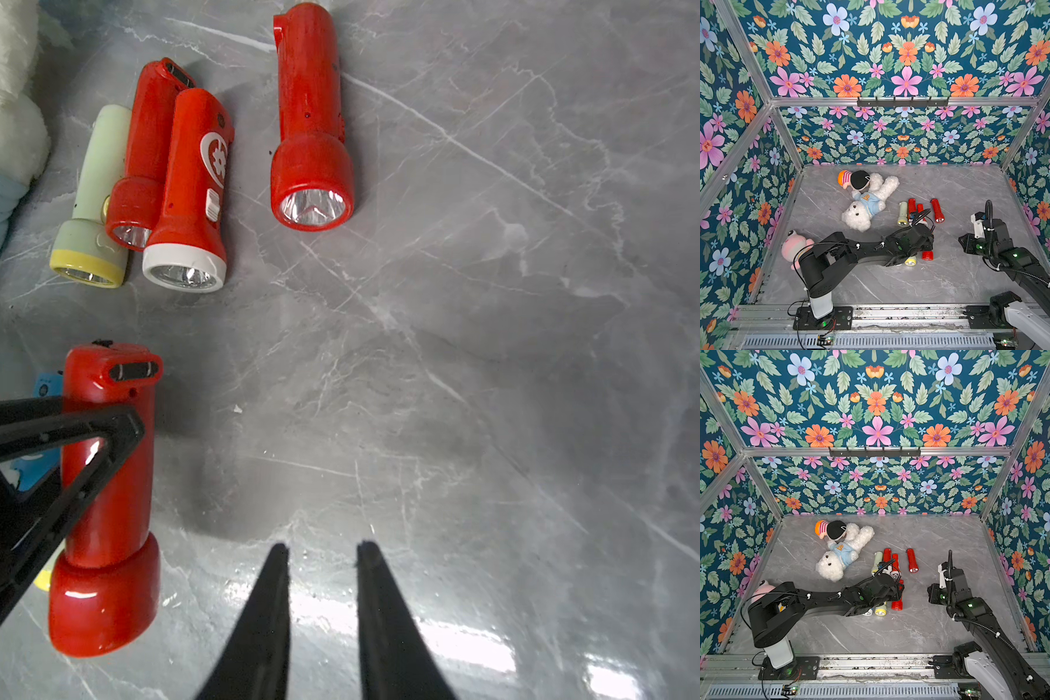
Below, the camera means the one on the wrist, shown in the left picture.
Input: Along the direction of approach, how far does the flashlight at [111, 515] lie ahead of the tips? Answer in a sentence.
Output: Along the gripper's pointing direction, the flashlight at [111, 515] lies ahead of the fingertips by 54 millimeters.
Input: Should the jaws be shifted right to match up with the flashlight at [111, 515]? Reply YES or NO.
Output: NO
